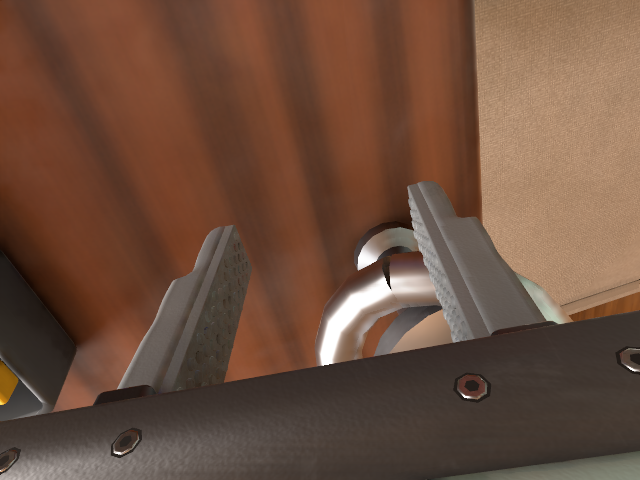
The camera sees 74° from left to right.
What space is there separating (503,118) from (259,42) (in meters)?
1.03

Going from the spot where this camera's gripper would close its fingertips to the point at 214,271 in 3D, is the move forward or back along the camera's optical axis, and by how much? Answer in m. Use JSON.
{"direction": "back", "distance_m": 0.026}

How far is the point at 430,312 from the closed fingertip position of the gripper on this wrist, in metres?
0.06

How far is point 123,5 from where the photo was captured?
17.7cm

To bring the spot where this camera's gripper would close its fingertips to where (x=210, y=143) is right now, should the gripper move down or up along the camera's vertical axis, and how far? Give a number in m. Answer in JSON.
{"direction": "up", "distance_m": 0.044}

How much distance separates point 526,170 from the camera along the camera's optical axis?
1.17m

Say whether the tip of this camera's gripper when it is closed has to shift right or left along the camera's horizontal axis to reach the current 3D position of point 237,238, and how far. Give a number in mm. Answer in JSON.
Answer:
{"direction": "left", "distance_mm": 31}

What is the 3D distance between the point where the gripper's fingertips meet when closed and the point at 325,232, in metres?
0.10

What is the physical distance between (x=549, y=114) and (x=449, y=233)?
1.18m

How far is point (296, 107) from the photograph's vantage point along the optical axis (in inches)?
8.35

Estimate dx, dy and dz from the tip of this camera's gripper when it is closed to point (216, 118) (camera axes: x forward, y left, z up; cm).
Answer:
(5.4, 5.2, 5.5)

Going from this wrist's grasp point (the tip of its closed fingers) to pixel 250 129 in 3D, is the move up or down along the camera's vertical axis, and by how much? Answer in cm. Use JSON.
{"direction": "up", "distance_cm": 5.1}

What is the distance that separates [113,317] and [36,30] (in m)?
0.15

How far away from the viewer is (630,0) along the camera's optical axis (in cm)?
99.4

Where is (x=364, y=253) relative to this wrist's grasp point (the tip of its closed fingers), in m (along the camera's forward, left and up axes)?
(0.100, -0.024, -0.012)

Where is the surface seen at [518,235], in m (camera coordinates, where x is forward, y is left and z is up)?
(1.280, -0.596, 0.014)

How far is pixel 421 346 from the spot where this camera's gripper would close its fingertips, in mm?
63

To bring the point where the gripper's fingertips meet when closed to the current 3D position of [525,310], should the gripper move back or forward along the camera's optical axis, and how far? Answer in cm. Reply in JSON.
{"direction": "back", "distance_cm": 7.0}

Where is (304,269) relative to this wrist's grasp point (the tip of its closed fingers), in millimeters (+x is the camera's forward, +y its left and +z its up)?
(109, 11, -22)

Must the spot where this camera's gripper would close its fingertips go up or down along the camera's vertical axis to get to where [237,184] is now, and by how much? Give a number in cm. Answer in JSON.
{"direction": "up", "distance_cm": 2.5}
